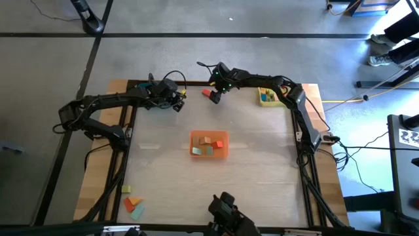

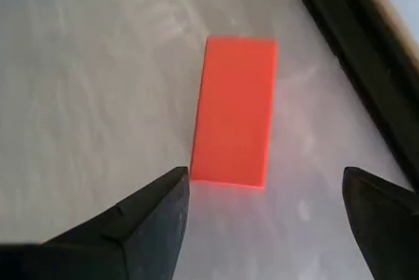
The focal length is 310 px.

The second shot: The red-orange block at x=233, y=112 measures 1.1 inches across.
